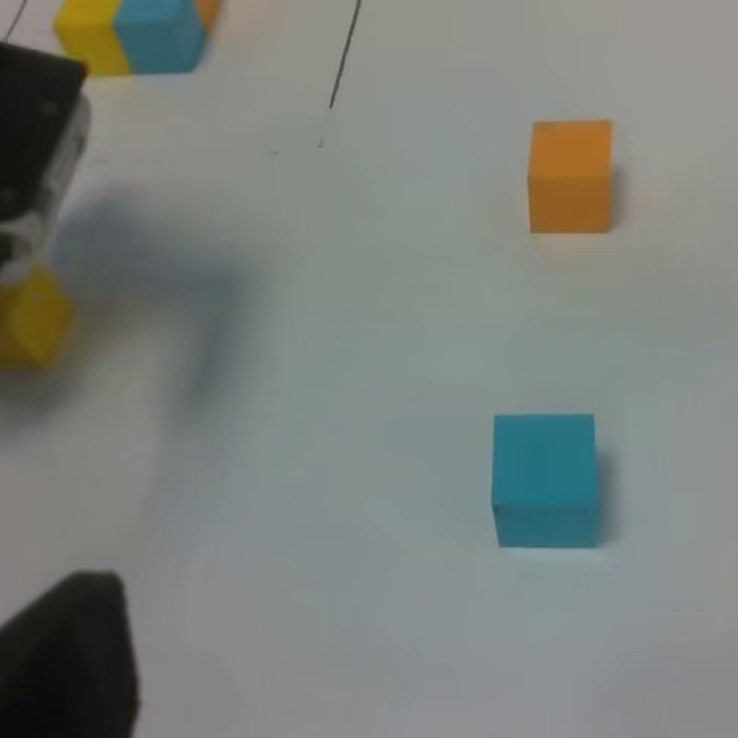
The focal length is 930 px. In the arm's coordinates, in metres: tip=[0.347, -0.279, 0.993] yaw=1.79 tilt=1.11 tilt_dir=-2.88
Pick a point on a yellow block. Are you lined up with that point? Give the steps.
Yellow block: at (19, 319)
Going straight down, the gripper lands: below the picture
Gap right in the picture ≈ -0.203 m
Gap up in the picture ≈ 0.255 m
Picture right, in the arm's axes = (cos(yaw), sin(yaw)) = (cos(1.79), sin(1.79)) = (-0.217, 0.976)
Picture up, in the arm's axes = (-sin(yaw), cos(yaw)) = (-0.976, -0.217)
Move = gap right × picture right + gap up × picture up = -0.203 × (-0.217, 0.976) + 0.255 × (-0.976, -0.217) = (-0.205, -0.253) m
Target = tip + move = (0.347, -0.279) + (-0.205, -0.253) = (0.142, -0.532) m
Distance to move = √((-0.205)² + (-0.253)²) = 0.326 m
Lined up (within 0.02 m)? 0.326 ≥ 0.02, so no
